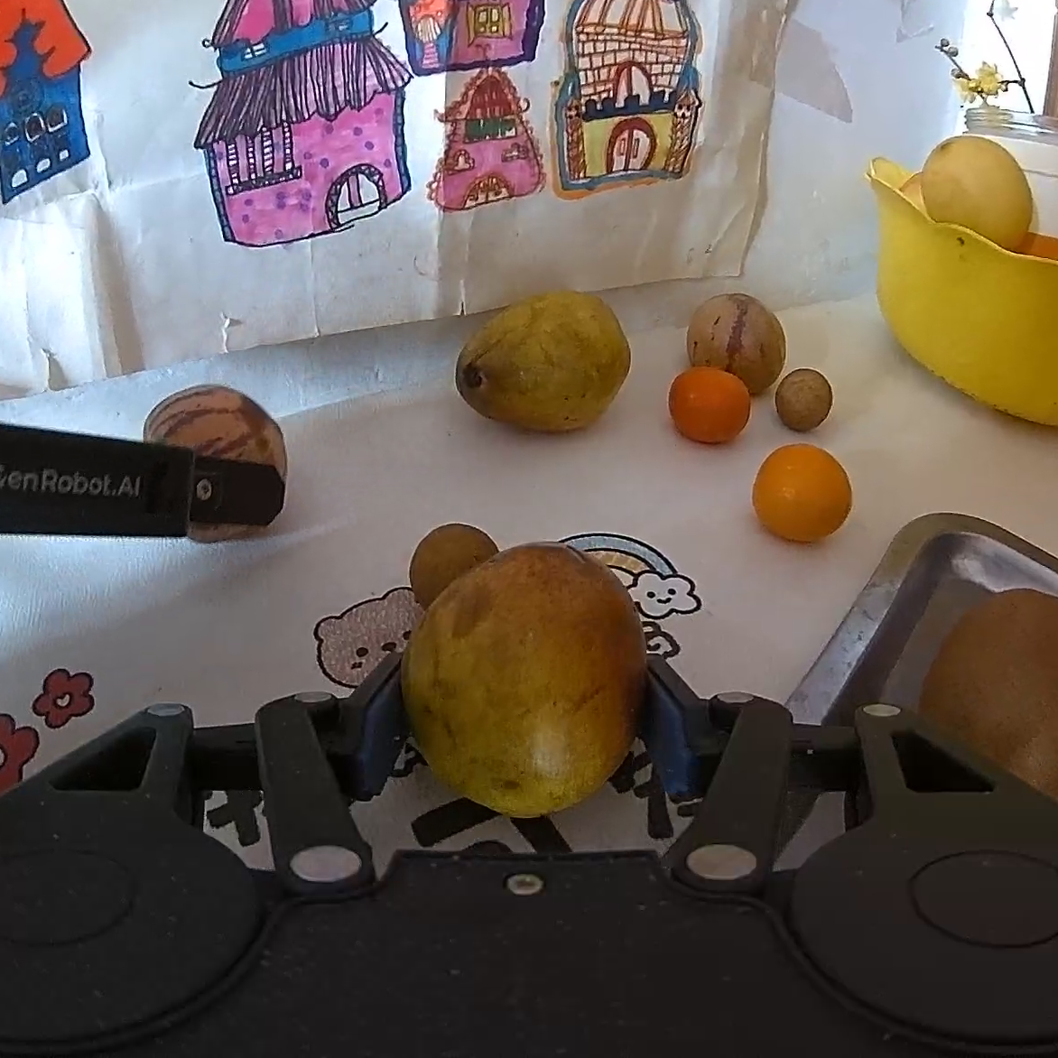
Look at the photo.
If this image were shown on a transparent display and viewed from its front, is the yellow-brown mango located at column 524, row 689 to the right or left of the brown fruit located at column 1015, row 693?
Left

If arms enter from the left and right edges of the photo and the nearer arm always does the grasp, should the right arm take the brown fruit located at column 1015, row 693?
Yes

